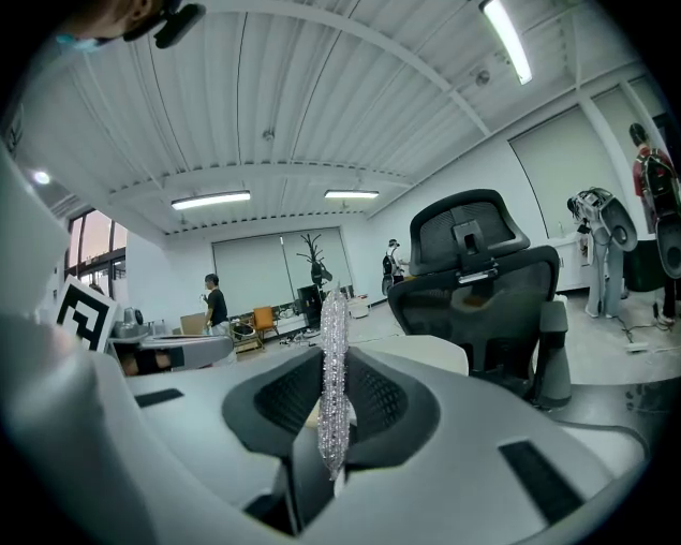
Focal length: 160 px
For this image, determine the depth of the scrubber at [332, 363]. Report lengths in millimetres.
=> 99 mm.
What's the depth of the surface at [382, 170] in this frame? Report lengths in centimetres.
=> 273.7 cm.
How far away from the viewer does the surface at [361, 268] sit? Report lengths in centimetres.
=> 459.4 cm.
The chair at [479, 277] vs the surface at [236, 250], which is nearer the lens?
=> The chair at [479, 277].
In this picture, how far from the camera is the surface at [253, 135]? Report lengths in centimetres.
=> 139.9 cm.
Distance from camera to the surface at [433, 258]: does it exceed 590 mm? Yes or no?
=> No.
